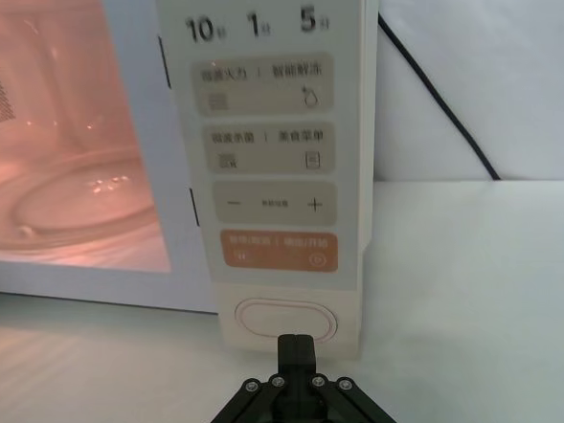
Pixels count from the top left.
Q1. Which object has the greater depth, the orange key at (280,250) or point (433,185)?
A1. point (433,185)

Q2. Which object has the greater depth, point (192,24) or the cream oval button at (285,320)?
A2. the cream oval button at (285,320)

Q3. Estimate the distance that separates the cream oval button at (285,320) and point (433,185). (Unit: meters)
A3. 0.324 meters

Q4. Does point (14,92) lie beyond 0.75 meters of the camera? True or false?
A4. false

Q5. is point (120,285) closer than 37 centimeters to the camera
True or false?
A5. true

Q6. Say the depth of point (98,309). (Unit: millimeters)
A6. 295 millimeters

